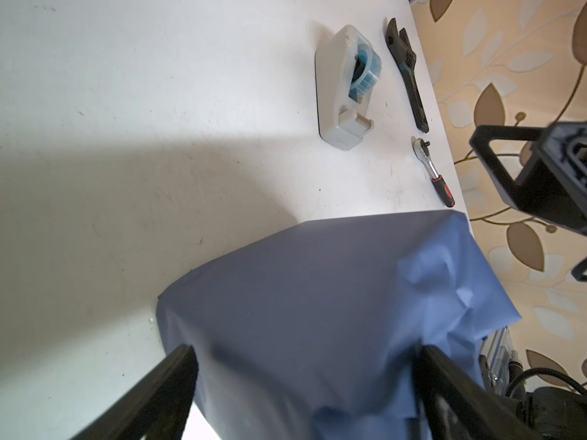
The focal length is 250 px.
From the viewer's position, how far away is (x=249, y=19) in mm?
244

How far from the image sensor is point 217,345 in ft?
0.328

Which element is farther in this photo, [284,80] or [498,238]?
[498,238]

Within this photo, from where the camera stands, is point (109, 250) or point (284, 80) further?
point (284, 80)

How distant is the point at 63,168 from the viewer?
0.144m

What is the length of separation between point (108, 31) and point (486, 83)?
0.677 meters

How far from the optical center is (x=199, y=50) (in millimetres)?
206

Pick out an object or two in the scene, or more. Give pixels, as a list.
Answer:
- paper (318, 304)

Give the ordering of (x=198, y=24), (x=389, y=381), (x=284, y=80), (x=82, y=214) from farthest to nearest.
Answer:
(x=284, y=80) > (x=198, y=24) > (x=82, y=214) > (x=389, y=381)

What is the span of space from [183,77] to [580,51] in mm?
670

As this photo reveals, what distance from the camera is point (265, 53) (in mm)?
249

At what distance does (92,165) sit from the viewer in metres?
0.152

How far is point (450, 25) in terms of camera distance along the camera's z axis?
0.547 metres

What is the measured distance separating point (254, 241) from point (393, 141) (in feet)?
0.963

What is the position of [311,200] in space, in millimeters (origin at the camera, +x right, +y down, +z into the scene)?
(19, -19, 252)

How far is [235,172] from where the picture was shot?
0.676ft

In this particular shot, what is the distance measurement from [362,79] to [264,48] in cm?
10.6

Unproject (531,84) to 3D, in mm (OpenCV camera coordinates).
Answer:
(485, -258, 469)
